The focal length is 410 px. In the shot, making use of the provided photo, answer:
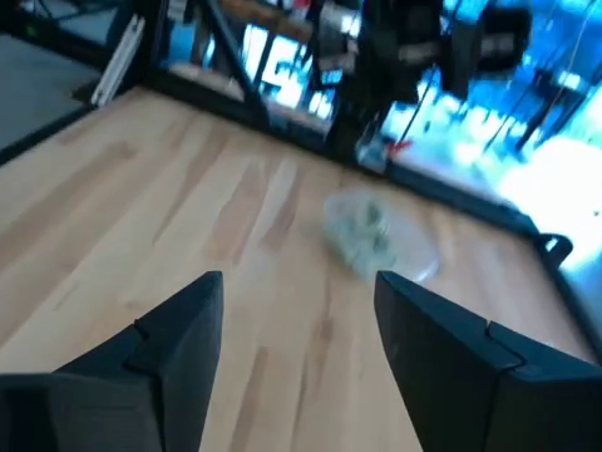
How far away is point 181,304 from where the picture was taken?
8.2 centimetres

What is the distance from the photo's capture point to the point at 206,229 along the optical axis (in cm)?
45.1

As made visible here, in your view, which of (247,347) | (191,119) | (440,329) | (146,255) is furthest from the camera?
(191,119)

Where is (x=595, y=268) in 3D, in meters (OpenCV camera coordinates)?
(1.880, 0.270, 2.764)

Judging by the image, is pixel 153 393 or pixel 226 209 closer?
pixel 153 393

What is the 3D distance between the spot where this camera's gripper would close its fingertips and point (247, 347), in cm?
26.3

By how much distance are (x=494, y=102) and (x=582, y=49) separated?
2.454ft

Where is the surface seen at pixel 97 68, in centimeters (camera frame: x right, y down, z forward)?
(-33.6, -26.0, 64.6)

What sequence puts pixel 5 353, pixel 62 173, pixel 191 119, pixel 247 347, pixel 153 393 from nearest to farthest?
1. pixel 153 393
2. pixel 5 353
3. pixel 247 347
4. pixel 62 173
5. pixel 191 119

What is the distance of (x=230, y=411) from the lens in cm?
30.3

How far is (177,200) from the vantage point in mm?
471

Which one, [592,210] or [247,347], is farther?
[592,210]

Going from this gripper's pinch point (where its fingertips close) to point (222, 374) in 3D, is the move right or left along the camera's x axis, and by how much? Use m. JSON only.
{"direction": "left", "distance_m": 0.065}

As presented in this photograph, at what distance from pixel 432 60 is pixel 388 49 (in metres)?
0.040

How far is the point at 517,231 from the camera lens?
28.83 inches

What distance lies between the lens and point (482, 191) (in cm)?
79.2

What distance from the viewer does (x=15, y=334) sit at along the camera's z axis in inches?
11.12

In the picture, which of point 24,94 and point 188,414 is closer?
point 188,414

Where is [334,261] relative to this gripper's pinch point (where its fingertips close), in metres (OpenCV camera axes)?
(0.036, 0.024, 0.380)

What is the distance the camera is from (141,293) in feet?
1.161

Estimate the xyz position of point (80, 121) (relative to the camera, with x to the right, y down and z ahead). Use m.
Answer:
(-0.295, -0.140, 0.525)

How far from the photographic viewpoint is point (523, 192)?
333.7cm

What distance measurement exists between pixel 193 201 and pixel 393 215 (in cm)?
30.7

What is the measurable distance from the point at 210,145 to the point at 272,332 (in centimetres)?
33.0

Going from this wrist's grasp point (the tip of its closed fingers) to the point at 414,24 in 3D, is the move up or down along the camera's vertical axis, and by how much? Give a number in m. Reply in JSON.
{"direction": "up", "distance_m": 0.196}

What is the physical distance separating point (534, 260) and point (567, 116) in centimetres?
362.6

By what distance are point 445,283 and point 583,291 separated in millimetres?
2401
